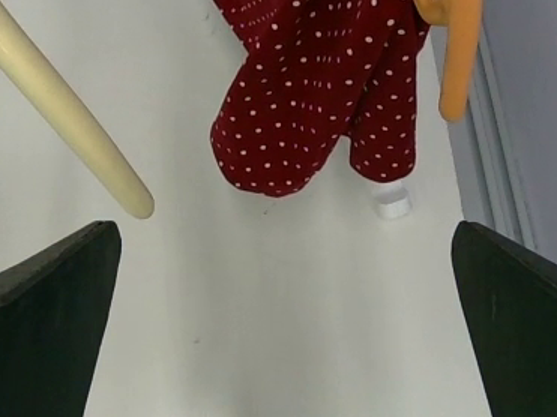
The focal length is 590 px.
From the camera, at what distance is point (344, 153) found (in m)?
0.537

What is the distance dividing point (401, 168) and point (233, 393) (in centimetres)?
23.6

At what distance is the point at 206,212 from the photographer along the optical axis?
51.5 cm

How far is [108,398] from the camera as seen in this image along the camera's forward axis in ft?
1.539

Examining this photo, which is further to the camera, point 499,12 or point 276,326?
point 499,12

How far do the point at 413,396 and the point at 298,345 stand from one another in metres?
0.101

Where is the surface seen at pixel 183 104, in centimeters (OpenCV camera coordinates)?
(-8.8, -9.8, 54.5)

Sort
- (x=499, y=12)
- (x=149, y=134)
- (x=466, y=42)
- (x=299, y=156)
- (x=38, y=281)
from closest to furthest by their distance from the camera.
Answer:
(x=38, y=281), (x=466, y=42), (x=299, y=156), (x=149, y=134), (x=499, y=12)

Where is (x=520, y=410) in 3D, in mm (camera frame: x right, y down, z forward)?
(45, 37, 110)

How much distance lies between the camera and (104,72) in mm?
551

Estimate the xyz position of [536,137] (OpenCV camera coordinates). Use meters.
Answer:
(0.253, -0.070, 0.564)

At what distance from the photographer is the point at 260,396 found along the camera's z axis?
475 mm

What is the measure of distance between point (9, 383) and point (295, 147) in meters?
0.253

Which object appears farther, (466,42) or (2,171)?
(2,171)

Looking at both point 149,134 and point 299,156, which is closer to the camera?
point 299,156

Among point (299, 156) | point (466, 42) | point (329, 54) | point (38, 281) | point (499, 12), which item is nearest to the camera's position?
point (38, 281)

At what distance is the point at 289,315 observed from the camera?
1.618 ft

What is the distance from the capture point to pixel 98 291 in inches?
5.41

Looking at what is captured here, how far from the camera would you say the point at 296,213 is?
0.519 m

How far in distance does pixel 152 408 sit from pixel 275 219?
17.9 cm

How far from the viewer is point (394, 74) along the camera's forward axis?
0.275m

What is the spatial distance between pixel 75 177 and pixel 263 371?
23.1 centimetres

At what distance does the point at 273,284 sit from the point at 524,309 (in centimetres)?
39.9
